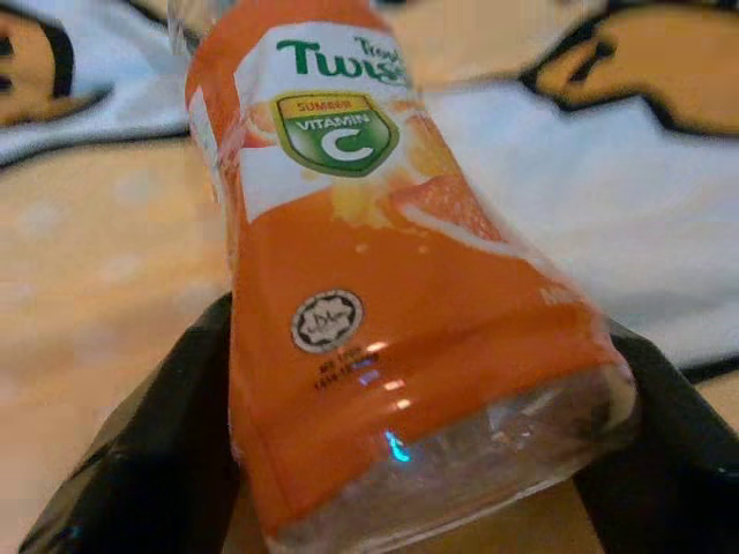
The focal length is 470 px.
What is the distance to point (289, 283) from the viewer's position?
0.219 ft

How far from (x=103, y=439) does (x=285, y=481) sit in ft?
0.09

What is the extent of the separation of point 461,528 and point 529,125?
98 millimetres

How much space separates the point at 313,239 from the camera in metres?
0.07

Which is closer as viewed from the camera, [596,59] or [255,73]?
[255,73]

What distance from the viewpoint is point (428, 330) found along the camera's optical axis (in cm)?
6.1

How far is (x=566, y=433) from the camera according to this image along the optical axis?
6.3 cm

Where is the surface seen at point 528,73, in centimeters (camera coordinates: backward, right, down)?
(-13.2, 4.5, -5.6)

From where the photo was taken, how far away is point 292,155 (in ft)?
0.26

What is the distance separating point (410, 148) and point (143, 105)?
0.298 ft

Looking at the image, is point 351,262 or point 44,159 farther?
point 44,159

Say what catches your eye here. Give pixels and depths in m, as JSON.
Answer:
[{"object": "bottle", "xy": [381, 289], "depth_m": 0.065}]

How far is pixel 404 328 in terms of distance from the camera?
0.201 feet

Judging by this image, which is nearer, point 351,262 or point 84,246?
point 351,262

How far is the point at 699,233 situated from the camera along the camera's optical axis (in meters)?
0.10

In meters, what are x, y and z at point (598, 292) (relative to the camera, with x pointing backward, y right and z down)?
(-0.099, 0.048, 0.004)

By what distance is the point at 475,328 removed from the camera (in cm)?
6.0

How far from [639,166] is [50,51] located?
17.0 centimetres
